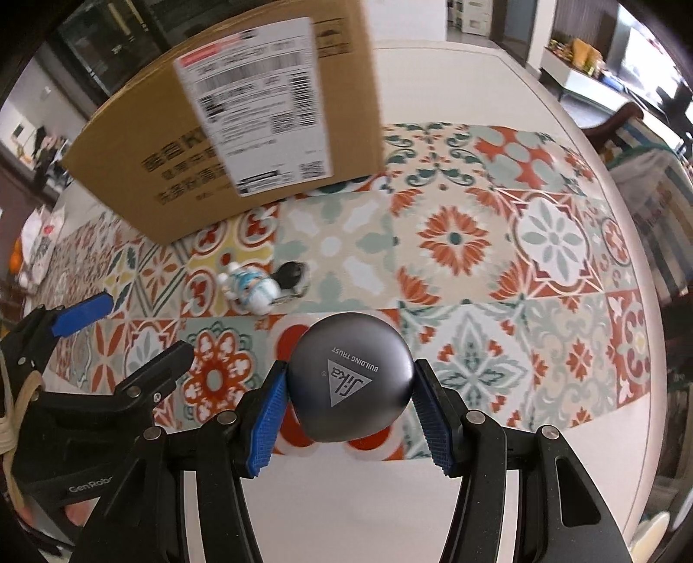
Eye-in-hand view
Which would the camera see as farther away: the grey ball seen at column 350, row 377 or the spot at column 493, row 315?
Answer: The spot at column 493, row 315
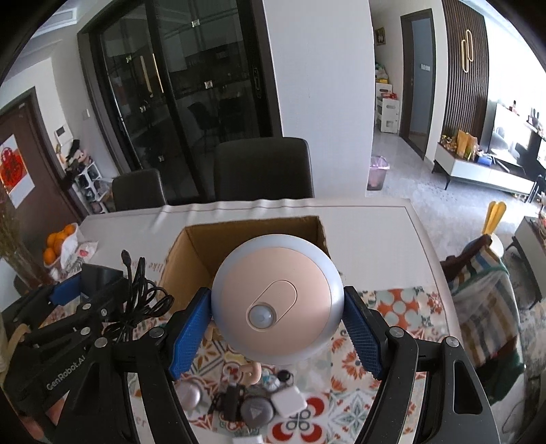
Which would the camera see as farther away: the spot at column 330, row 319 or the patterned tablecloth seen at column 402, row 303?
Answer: The patterned tablecloth seen at column 402, row 303
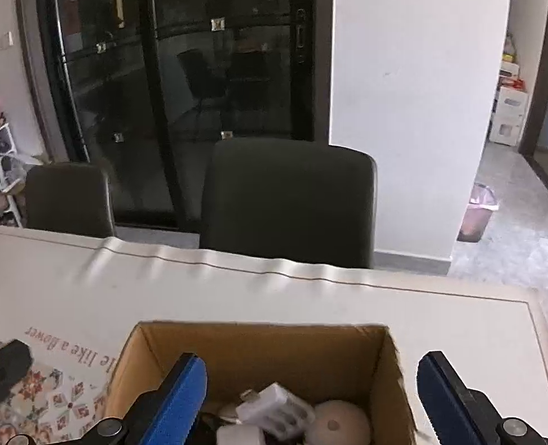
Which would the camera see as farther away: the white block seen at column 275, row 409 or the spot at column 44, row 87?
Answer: The spot at column 44, row 87
